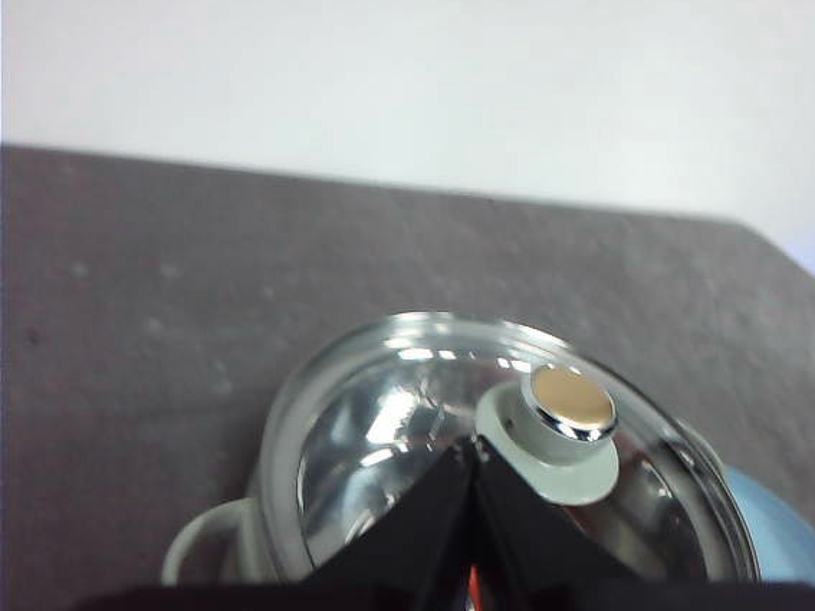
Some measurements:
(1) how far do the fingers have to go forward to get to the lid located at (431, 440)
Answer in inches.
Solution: Roughly 8.0 in.
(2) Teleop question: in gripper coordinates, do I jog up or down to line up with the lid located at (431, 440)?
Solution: You'd move down.
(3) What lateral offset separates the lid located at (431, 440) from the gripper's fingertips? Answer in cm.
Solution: 2.2 cm to the left, roughly.
